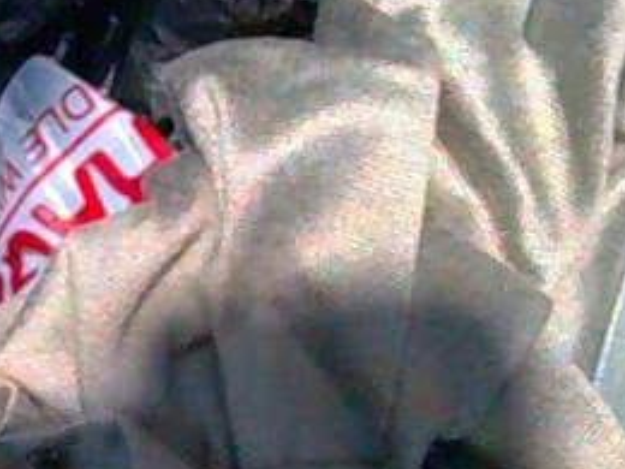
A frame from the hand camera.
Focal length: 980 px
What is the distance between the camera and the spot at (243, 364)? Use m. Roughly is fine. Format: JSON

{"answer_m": 0.11}

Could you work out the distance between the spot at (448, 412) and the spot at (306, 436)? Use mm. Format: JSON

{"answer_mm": 19}

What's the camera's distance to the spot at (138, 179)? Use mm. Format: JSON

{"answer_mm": 147}

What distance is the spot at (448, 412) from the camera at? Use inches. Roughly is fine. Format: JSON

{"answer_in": 5}

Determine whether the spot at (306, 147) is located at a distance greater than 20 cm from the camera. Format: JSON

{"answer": false}

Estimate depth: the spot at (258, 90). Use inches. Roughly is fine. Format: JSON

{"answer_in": 5}

